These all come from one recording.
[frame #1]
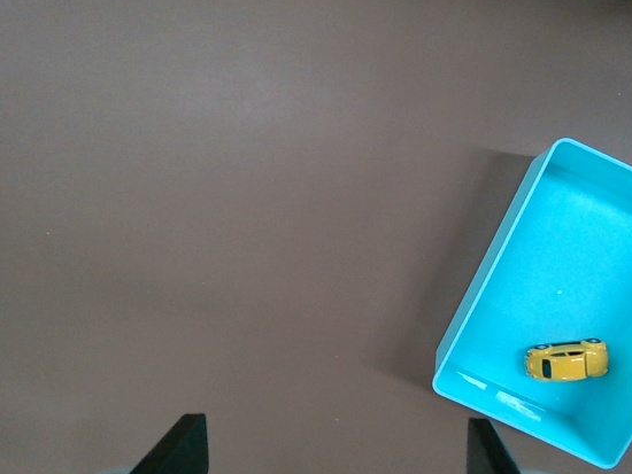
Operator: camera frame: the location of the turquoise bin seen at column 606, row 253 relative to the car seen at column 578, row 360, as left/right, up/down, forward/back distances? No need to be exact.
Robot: 4 cm to the right, then 14 cm up, then 2 cm forward
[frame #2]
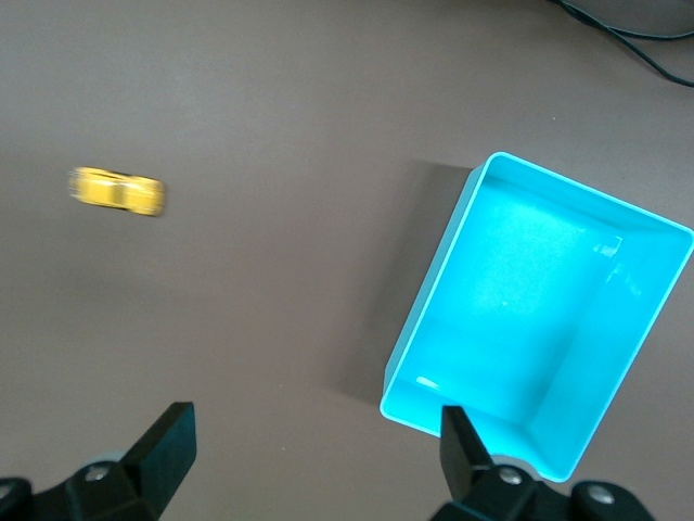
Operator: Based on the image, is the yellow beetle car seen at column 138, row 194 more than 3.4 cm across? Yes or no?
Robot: Yes
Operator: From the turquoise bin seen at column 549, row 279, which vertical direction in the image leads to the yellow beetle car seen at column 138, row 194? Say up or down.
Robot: Up
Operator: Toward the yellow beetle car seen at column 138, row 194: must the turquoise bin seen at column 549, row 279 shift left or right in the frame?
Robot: Left
